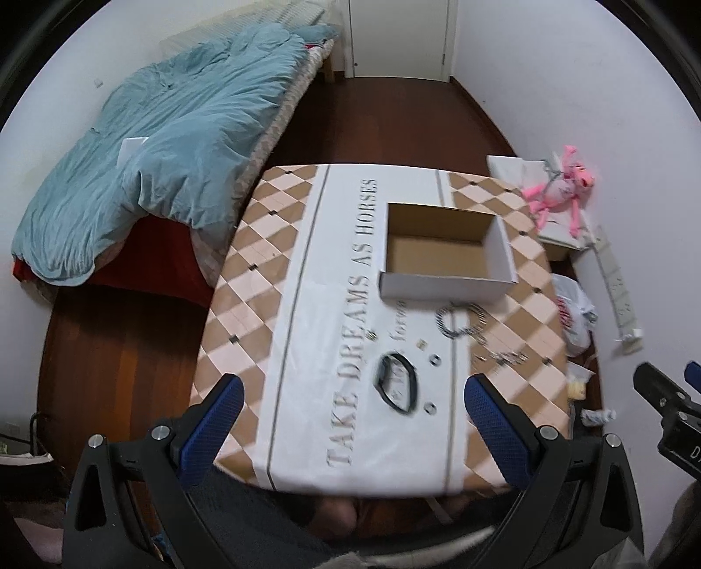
Give a pixel on a blue duvet, and its distance along the optical axis in mm. It may not be in the frame, in which case answer "NOT_FOUND".
x=153, y=145, 359 millimeters

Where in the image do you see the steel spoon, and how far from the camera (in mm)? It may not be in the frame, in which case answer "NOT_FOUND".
NOT_FOUND

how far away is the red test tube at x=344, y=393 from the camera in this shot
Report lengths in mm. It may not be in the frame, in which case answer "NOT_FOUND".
NOT_FOUND

Locate the patterned table and estimate the distance from the camera (mm). It may not be in the frame, in which case answer "NOT_FOUND".
x=262, y=244, 432 millimeters

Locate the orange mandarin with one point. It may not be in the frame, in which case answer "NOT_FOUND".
NOT_FOUND

